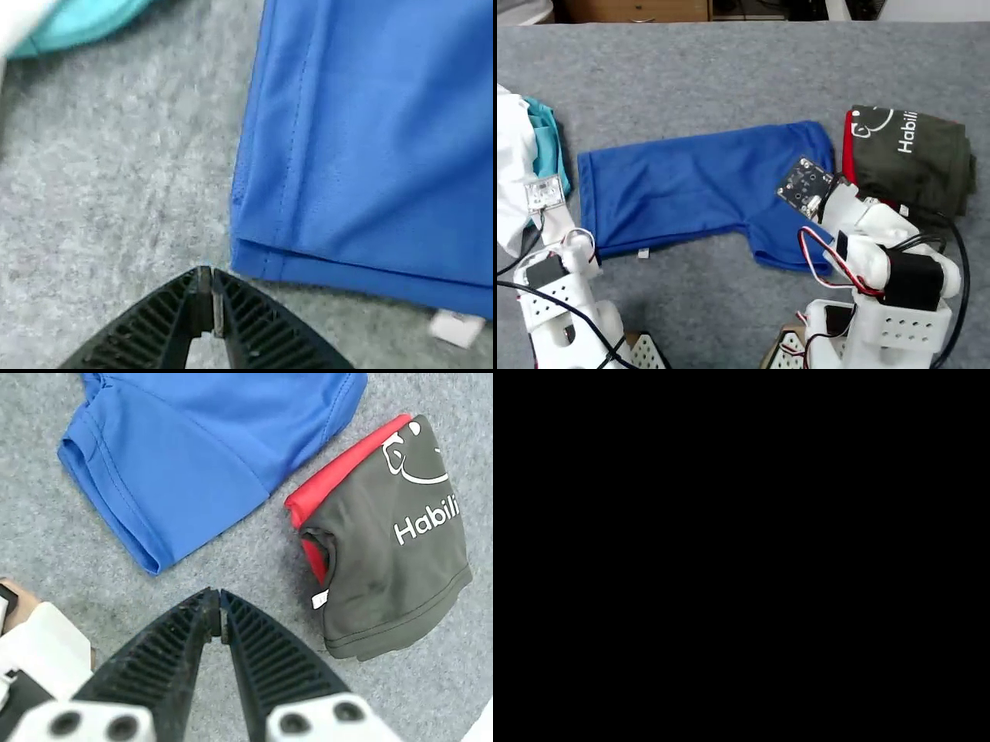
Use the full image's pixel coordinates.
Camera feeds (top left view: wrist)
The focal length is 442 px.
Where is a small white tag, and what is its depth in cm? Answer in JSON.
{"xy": [457, 328], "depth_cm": 14.4}
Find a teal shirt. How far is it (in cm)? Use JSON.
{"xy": [95, 10], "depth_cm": 13.5}
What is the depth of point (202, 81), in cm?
14.9
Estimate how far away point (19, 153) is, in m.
0.156
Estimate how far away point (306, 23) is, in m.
0.137
